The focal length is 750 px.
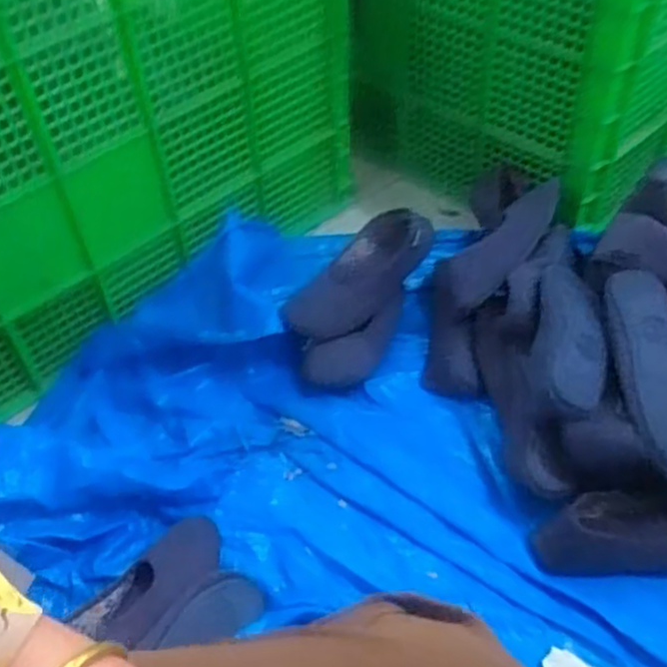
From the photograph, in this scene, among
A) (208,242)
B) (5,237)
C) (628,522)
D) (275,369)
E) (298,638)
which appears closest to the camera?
(298,638)

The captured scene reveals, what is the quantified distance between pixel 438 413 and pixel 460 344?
0.11m

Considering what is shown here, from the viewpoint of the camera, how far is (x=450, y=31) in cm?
121.8

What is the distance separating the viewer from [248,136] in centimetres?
116.0

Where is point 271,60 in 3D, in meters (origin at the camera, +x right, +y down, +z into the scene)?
(-0.092, -0.387, 1.132)

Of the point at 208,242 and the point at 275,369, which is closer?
the point at 275,369

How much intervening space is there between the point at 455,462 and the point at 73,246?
586mm

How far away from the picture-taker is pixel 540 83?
1135 millimetres

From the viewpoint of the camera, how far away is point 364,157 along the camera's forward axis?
4.690ft

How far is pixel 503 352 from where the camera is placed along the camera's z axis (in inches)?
38.89

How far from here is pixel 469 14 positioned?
1185mm

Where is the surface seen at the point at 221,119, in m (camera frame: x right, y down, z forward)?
(-0.162, -0.300, 1.106)

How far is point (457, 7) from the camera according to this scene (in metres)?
1.19

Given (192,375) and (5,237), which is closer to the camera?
(5,237)

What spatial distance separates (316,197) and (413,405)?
0.45 meters

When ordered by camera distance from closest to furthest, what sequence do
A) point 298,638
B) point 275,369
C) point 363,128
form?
point 298,638, point 275,369, point 363,128

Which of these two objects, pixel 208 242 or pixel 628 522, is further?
pixel 208 242

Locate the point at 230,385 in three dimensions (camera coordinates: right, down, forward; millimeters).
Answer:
(-145, 75, 1041)

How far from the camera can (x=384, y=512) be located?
0.91 metres

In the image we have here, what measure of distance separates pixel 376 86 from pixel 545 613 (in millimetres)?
935

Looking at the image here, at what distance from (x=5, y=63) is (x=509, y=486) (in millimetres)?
764

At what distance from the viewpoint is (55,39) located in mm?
875

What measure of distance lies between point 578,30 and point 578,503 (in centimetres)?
61.3
